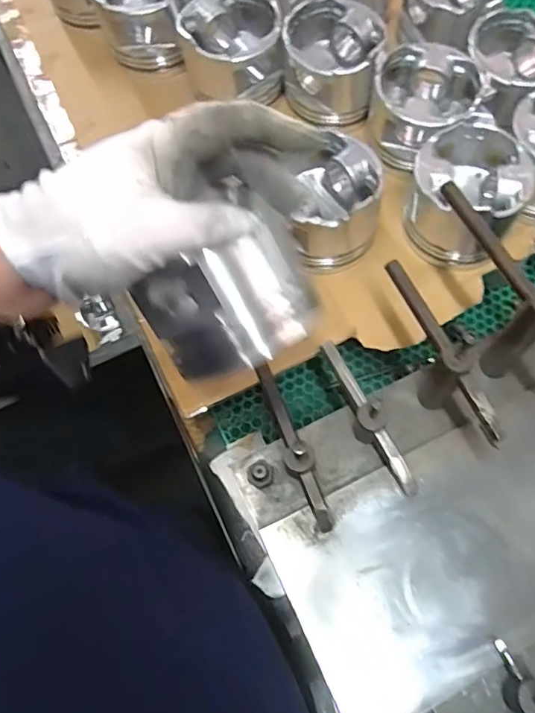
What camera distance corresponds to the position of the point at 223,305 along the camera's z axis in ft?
0.92

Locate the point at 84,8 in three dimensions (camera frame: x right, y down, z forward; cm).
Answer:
(-20.4, -39.2, 60.1)

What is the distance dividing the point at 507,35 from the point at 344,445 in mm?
463

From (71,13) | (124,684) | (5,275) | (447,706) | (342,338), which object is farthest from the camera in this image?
(71,13)

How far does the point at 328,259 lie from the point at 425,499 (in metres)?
0.23

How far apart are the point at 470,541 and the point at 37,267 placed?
32.5cm

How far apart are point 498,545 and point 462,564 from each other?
30 millimetres

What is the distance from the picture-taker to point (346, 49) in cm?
53.4

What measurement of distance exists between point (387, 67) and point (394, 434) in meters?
0.36

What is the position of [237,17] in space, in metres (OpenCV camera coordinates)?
(-0.030, -0.356, 0.547)

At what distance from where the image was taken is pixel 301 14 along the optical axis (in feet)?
1.71

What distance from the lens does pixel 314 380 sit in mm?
545

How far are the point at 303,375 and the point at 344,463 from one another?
6.52 inches

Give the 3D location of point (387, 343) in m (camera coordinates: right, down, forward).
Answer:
(0.111, -0.012, 0.461)

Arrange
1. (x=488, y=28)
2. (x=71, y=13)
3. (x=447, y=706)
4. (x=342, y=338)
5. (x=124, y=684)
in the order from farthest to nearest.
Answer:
1. (x=71, y=13)
2. (x=488, y=28)
3. (x=342, y=338)
4. (x=447, y=706)
5. (x=124, y=684)

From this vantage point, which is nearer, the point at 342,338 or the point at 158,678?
the point at 158,678

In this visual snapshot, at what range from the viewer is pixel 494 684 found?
32.7 centimetres

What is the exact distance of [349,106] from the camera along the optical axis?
0.52 metres

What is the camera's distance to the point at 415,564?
1.159 feet

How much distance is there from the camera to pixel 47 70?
62.1 centimetres

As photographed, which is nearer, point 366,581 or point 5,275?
point 5,275

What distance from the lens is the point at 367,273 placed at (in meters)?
0.48

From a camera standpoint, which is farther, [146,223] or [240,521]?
[240,521]
